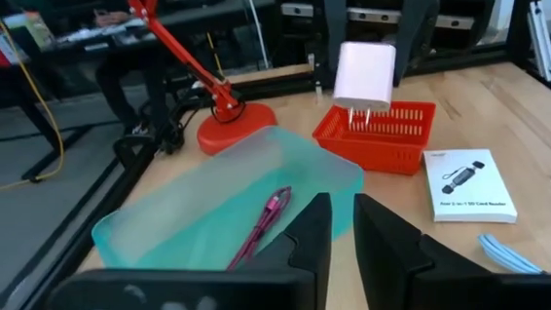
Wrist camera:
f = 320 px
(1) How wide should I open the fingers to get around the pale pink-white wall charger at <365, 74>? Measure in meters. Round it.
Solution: Approx. 0.04 meters
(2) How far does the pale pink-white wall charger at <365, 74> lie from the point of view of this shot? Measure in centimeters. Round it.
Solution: Approx. 23 centimeters
